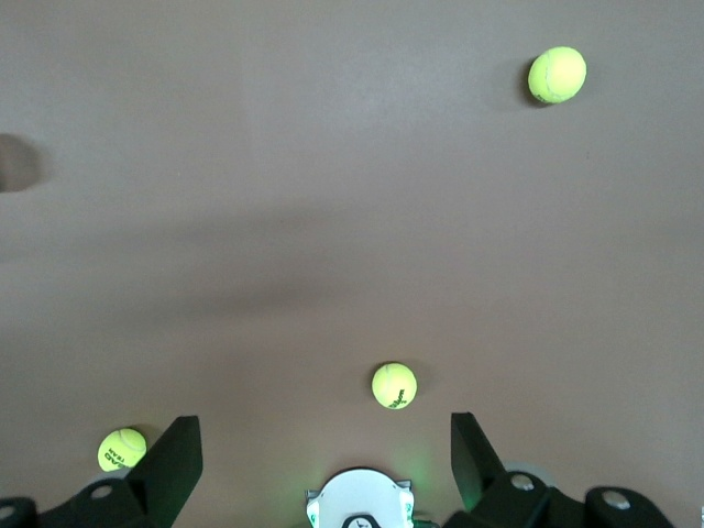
depth gap the point at (616, 485) vs the point at (662, 298):
10.3 centimetres
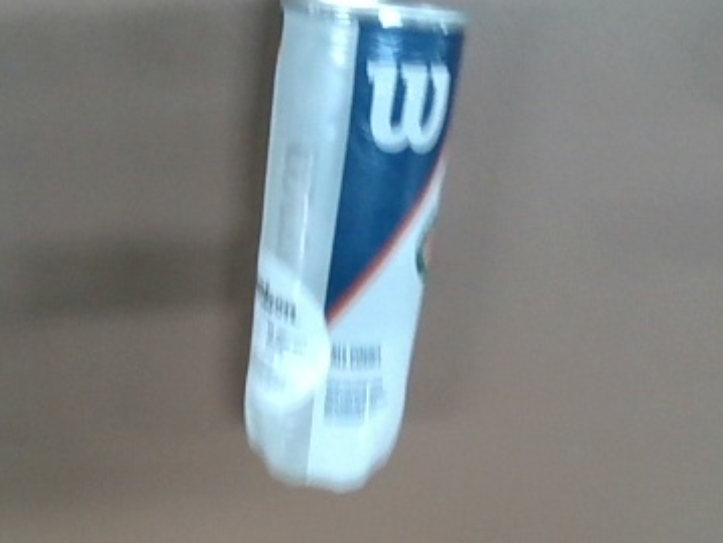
depth gap the point at (685, 525) vs the point at (206, 232):
8.9 centimetres
